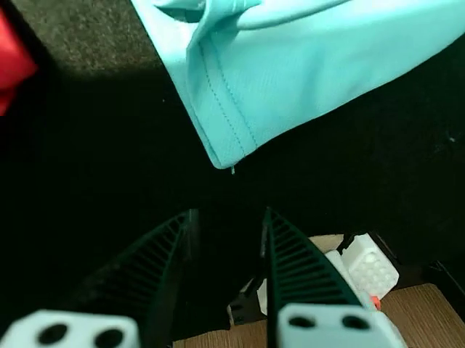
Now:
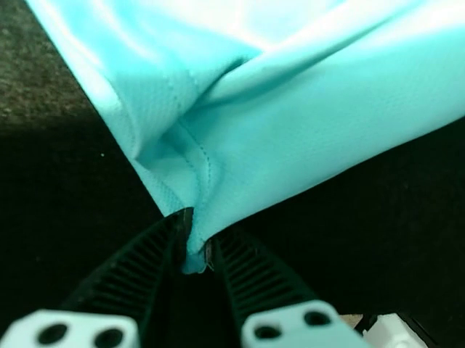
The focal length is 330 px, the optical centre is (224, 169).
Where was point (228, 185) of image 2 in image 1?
[250, 125]
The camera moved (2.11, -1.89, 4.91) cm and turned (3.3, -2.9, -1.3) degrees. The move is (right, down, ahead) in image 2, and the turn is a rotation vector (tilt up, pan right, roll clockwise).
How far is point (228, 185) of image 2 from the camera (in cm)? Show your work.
Same point in image 1: (250, 125)
Lens distortion: small
Corrected for the turn = (250, 125) rotated by (-3.3, 2.9, 1.3) degrees = (267, 145)
Parallax in y = 145 - 185 = -40 px
Pixels from centre = 145 - 169 = -24 px
Depth = (focal length * move down - pixels from centre * move ahead) / parallax = (330 * (-1.89) - (-24) * 4.91) / (-40) = (-623.7 - (-117.84)) / (-40) = -505.86 / (-40) = 12.6 cm
